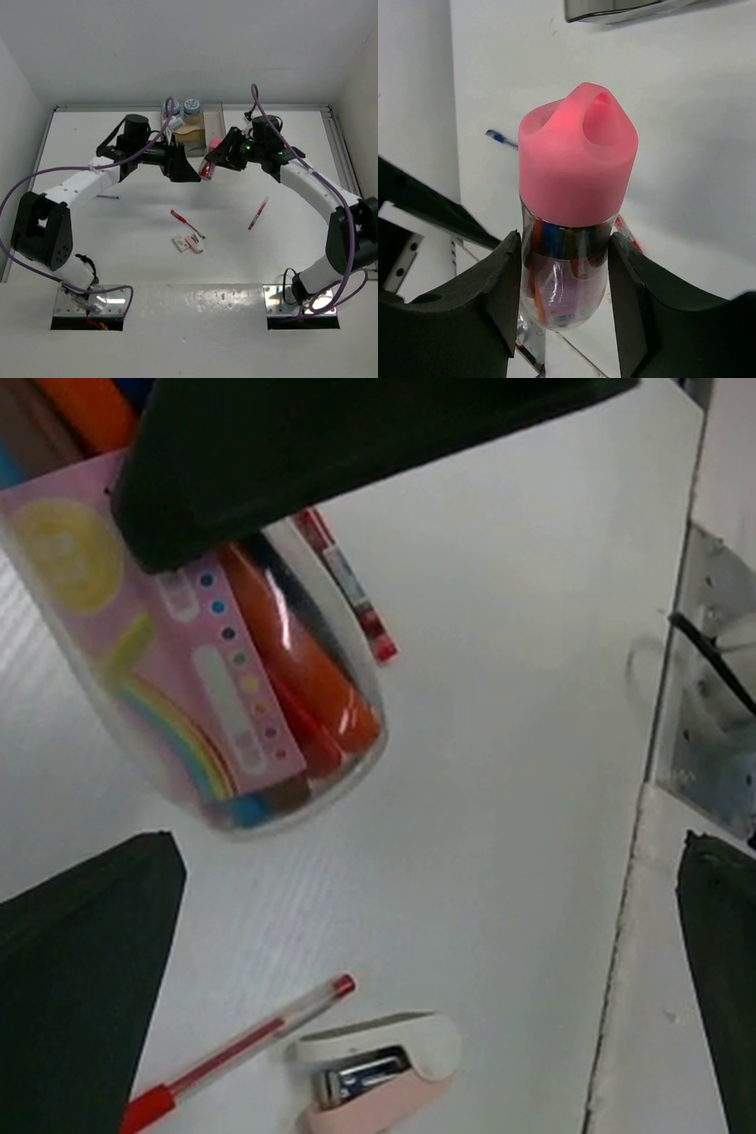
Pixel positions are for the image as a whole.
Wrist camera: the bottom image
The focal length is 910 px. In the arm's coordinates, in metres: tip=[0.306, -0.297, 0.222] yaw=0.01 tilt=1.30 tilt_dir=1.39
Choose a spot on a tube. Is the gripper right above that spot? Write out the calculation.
Tube: at (178, 629)
Where the gripper would land: (100, 986)
Offset right in the picture ≈ -0.041 m (measured in the arm's xy plane; from this camera angle, the point appears right of the landing spot)
Offset up in the picture ≈ 0.034 m
Picture right, in the arm's axes = (cos(yaw), sin(yaw)) = (cos(0.01), sin(0.01)) = (1.000, 0.010)
Picture up, in the arm's axes = (-sin(yaw), cos(yaw)) = (-0.010, 1.000)
Move = offset right · picture right + offset up · picture up = -0.041 · (1.000, 0.010) + 0.034 · (-0.010, 1.000) = (-0.041, 0.034) m
Goal = tip + move = (0.306, -0.297) + (-0.041, 0.034) = (0.265, -0.263) m
Distance to move = √((-0.041)² + 0.034²) = 0.053 m
Lined up (within 0.02 m)? 0.053 ≥ 0.02, so no
